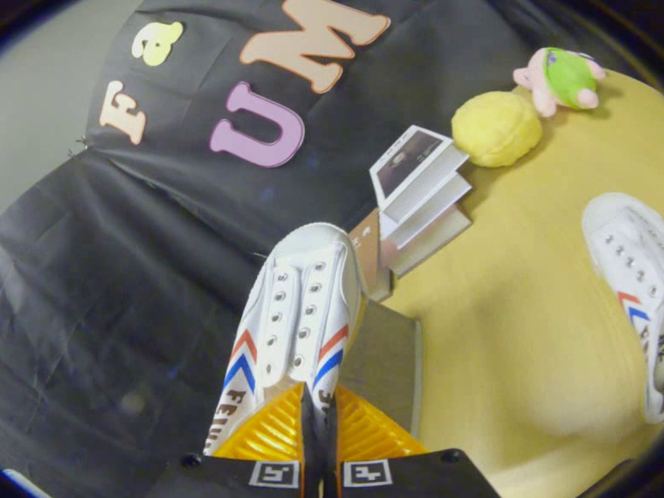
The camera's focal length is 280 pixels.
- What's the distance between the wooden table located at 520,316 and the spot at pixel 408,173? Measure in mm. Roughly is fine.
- 310 mm
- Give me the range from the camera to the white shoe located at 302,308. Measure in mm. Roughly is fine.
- 152 mm
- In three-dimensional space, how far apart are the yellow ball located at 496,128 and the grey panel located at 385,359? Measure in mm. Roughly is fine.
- 408 mm
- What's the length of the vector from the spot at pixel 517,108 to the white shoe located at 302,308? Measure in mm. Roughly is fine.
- 451 mm
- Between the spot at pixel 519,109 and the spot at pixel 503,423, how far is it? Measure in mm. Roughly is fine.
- 471 mm
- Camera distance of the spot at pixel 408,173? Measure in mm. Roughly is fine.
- 445 mm
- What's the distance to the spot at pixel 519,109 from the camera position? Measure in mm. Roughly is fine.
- 307 mm
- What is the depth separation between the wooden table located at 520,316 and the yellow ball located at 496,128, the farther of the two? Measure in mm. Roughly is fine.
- 95 mm
